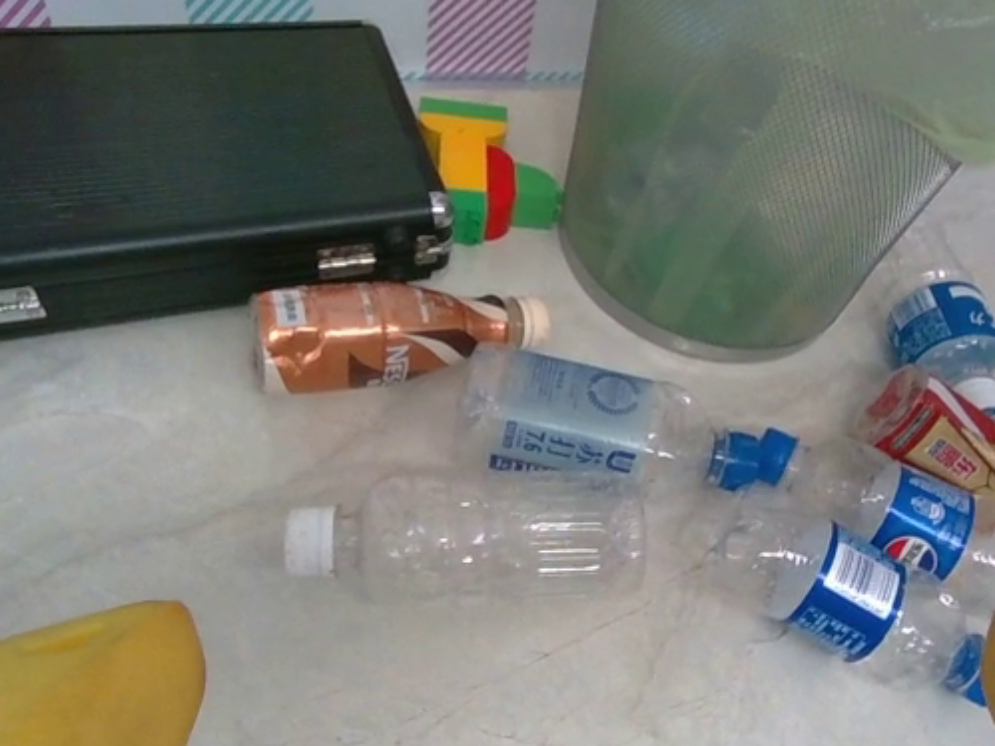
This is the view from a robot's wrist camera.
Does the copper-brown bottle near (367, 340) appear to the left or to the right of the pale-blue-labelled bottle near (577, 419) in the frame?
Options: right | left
left
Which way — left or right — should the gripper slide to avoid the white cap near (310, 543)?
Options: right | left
right
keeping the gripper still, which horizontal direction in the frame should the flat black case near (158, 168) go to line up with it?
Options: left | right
right
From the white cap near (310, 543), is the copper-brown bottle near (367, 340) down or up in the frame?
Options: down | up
up
